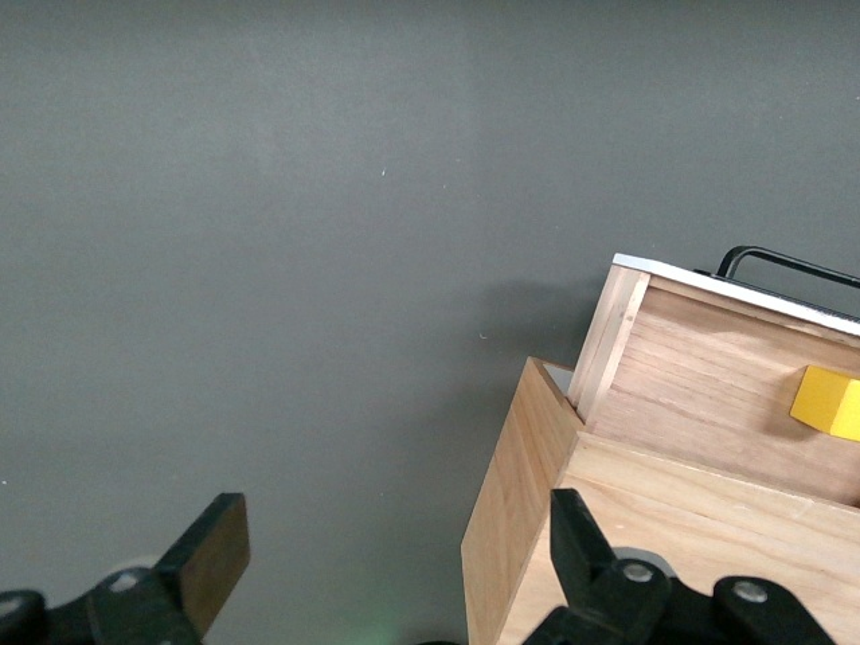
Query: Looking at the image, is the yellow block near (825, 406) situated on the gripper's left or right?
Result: right
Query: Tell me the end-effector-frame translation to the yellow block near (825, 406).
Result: 328 mm to the right, 24 mm down and 255 mm forward
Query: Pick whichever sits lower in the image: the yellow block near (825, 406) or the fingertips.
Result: the fingertips
